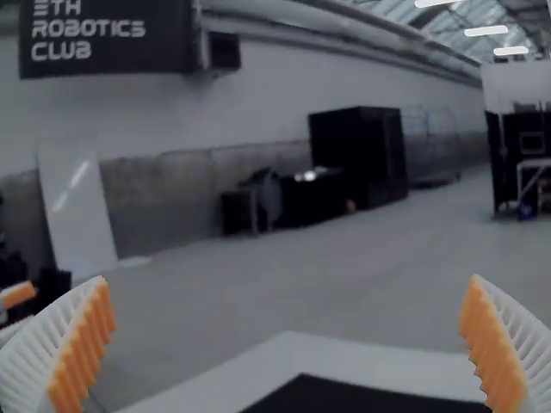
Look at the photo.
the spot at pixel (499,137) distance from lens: 261 inches.
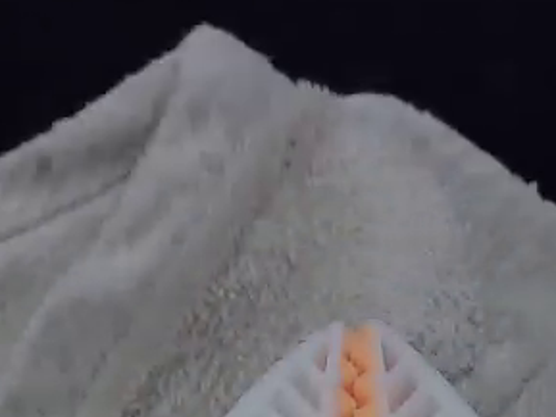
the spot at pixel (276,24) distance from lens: 10 inches.
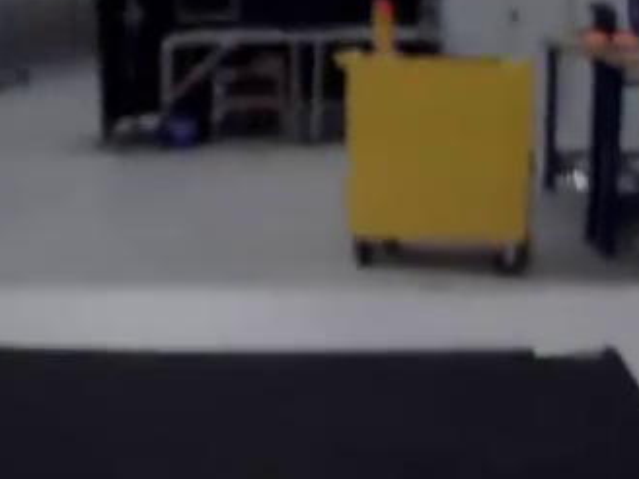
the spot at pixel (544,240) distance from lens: 175 inches.
